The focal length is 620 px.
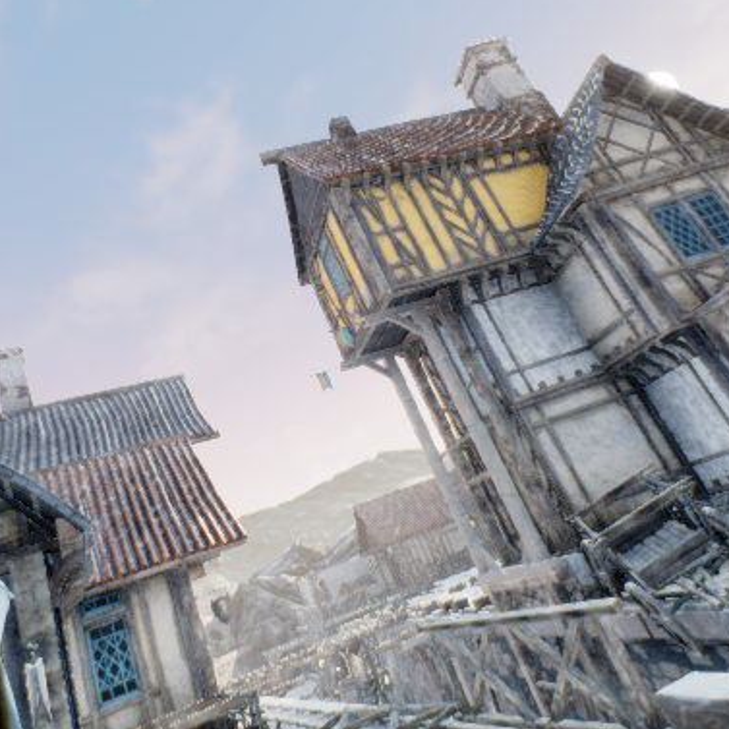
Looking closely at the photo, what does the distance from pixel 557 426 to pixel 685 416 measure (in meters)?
2.48

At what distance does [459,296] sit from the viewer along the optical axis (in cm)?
1461

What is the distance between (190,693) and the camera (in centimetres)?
1134

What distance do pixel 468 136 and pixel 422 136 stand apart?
1321mm

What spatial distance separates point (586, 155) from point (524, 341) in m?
4.15

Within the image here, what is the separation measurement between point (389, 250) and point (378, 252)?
301mm

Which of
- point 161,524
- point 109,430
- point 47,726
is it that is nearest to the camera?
point 47,726

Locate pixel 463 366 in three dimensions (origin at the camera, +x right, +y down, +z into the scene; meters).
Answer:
(2.23, -0.05, 15.33)

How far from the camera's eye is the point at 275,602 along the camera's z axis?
175 ft

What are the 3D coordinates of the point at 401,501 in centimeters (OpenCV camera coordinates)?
(217, 919, 4494)

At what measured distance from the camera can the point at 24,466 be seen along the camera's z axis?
1660cm

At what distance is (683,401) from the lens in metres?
13.8

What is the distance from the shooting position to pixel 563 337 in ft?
48.8

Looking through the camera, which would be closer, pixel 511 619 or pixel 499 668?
pixel 511 619

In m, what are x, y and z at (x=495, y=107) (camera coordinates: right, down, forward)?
(3.90, -7.91, 18.84)

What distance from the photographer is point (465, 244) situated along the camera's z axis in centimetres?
1453

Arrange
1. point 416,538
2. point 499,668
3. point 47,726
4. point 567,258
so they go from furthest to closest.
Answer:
point 416,538 → point 499,668 → point 567,258 → point 47,726

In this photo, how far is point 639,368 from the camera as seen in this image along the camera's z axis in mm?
14468

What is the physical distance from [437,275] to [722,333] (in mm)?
5273

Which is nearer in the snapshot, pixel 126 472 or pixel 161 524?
pixel 161 524

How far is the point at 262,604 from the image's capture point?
52834mm

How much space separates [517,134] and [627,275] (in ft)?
16.6

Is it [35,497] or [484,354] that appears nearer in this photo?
[35,497]
